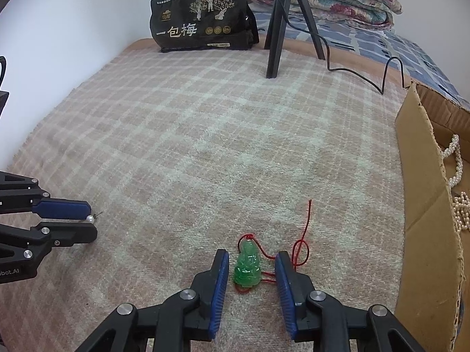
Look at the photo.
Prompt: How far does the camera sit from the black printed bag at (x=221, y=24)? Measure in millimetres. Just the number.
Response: 287

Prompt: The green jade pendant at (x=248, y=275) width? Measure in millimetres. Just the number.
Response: 15

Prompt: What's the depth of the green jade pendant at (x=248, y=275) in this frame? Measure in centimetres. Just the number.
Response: 12.0

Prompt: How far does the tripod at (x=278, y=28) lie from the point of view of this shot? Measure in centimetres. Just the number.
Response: 22.0

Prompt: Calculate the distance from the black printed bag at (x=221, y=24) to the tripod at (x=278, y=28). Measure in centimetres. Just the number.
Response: 14.2

